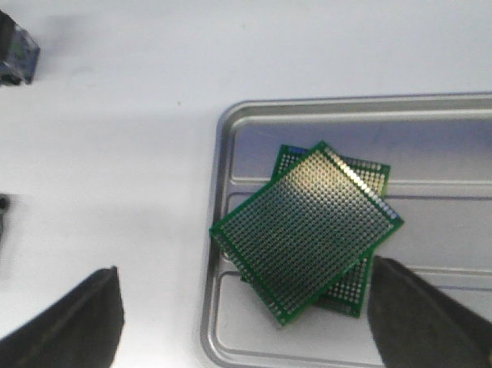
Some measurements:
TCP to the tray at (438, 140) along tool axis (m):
0.118
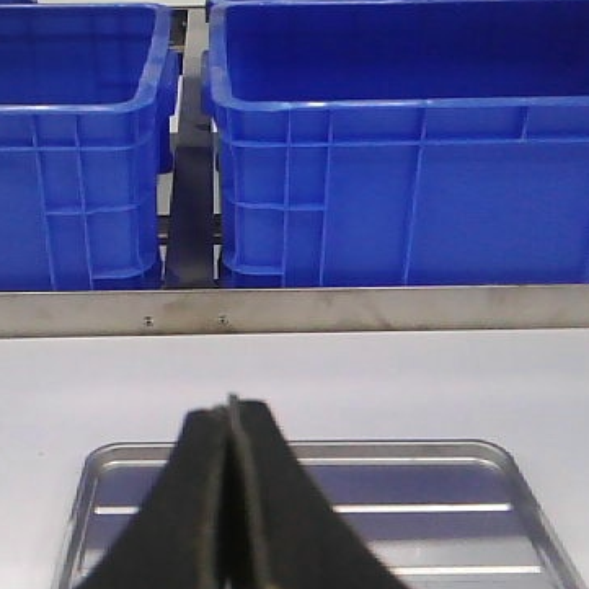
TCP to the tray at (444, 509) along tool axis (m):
0.251
